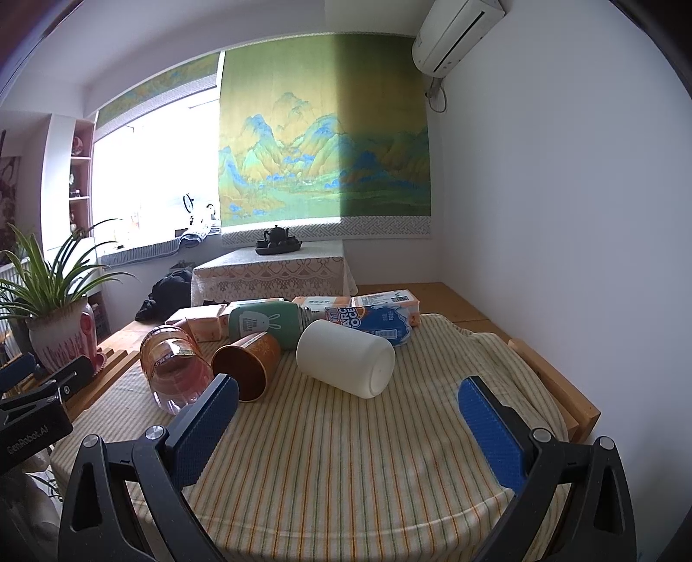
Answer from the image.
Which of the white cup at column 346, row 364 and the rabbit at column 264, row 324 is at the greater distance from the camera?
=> The rabbit.
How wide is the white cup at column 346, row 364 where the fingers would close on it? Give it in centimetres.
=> 6.8 cm.
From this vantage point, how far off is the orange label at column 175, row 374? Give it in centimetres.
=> 23.3 cm.
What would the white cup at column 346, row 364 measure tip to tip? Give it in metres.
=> 0.115 m.
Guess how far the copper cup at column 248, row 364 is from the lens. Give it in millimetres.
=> 296 mm.
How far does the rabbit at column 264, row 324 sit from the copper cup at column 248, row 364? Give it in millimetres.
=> 82 mm.
